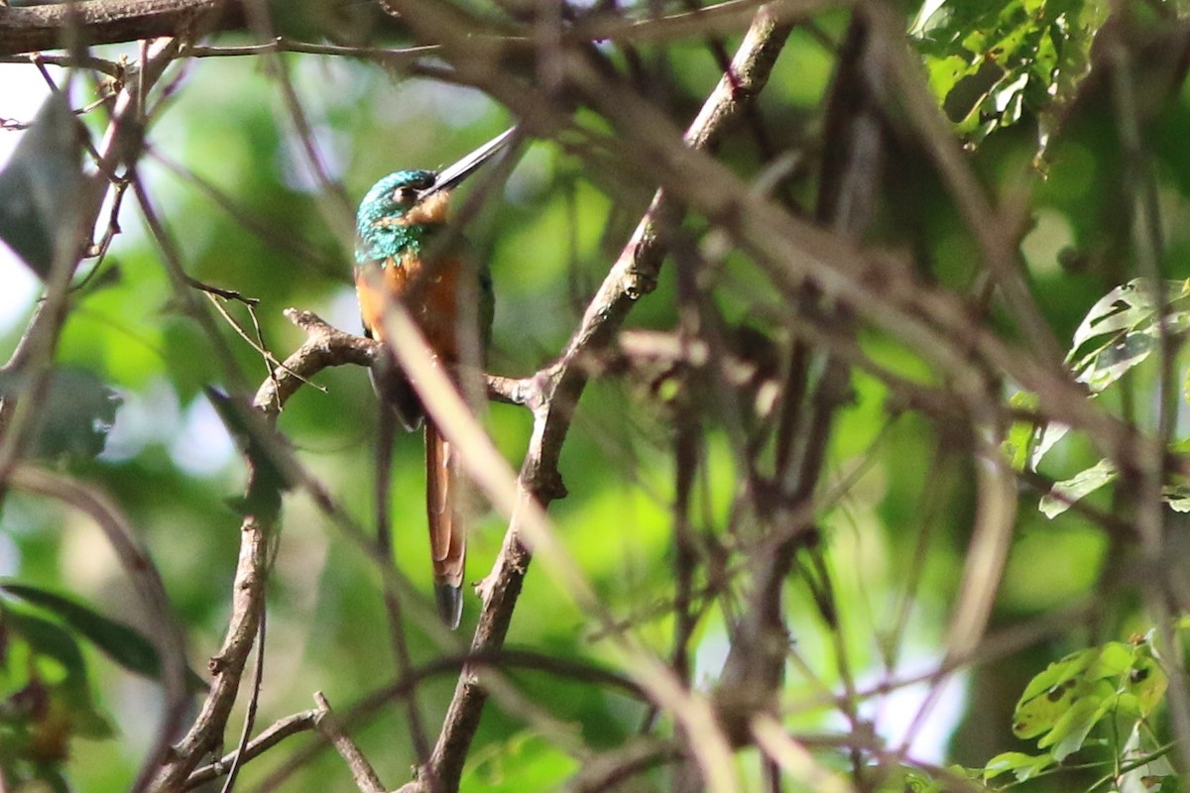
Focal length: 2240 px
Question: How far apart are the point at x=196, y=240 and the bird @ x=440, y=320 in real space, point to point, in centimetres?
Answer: 30.6 cm.

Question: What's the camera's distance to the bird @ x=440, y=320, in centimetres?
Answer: 92.4 cm.

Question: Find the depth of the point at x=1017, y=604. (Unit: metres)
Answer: 1.114 m.

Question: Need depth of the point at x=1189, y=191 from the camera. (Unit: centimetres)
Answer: 95.6 cm.

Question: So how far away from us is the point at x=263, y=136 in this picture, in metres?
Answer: 1.233 m.

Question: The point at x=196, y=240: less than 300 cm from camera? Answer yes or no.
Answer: Yes.

